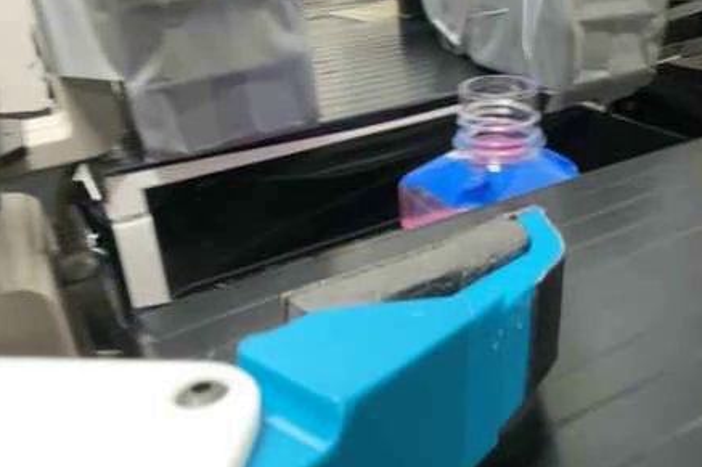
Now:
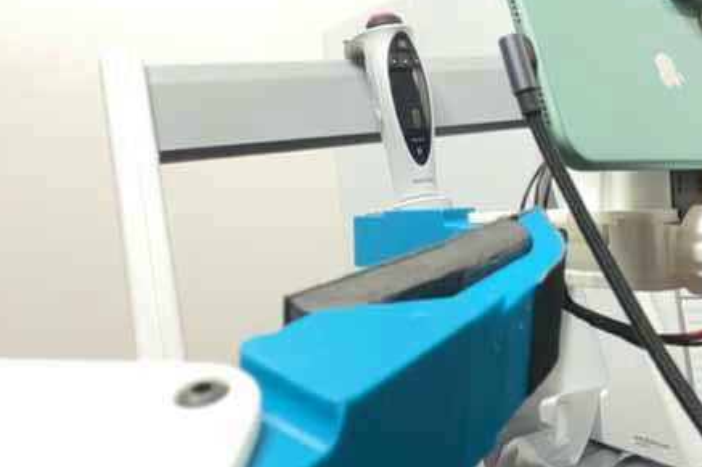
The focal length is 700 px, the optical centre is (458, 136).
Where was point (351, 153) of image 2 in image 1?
out of view
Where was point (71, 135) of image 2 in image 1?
out of view
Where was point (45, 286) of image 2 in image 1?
out of view
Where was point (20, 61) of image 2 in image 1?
out of view
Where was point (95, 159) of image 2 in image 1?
out of view
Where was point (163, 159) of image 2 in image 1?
out of view
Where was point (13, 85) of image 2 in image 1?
out of view
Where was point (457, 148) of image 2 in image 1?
out of view
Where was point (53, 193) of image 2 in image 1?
out of view
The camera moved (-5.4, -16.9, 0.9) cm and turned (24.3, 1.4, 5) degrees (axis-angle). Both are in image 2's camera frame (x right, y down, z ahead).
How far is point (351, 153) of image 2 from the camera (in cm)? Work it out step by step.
In image 1: out of view, so can't triangulate
Depth by eye ≈ 68.2 cm
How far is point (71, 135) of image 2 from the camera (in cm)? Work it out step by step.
In image 1: out of view, so can't triangulate
Depth by eye ≈ 114.2 cm
